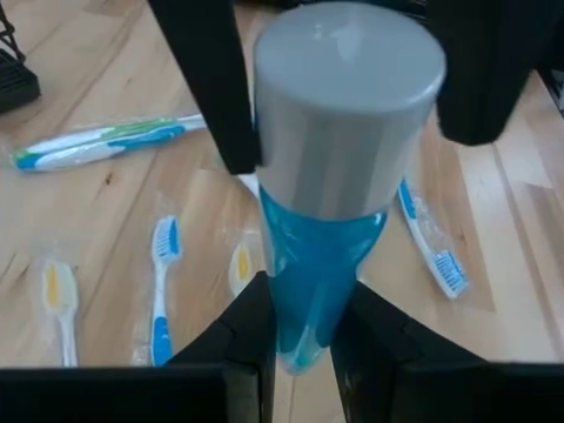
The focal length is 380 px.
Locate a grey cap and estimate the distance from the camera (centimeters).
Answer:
[351,106], 4.0 centimeters

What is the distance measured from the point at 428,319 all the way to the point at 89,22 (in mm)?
415

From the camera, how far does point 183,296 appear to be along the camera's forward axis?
0.734ft

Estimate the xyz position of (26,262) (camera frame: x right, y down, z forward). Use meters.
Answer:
(-0.152, 0.030, 0.218)

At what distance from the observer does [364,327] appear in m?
0.072

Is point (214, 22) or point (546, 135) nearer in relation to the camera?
point (214, 22)

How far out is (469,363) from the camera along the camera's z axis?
5.8 cm

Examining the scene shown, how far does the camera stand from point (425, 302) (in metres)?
0.252

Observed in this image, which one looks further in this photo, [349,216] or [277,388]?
[277,388]

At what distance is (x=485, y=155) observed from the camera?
1.187 ft

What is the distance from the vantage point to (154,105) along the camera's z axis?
323 millimetres

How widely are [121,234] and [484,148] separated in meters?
0.331

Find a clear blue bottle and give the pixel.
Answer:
(314,259)

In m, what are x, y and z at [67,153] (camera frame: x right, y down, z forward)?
(-0.151, -0.041, 0.261)

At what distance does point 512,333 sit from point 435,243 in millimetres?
74

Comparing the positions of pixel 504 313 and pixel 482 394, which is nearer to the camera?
pixel 482 394

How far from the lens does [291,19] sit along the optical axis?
0.046m

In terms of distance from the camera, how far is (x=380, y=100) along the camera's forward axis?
4.0cm

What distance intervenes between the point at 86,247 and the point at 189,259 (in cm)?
6.4
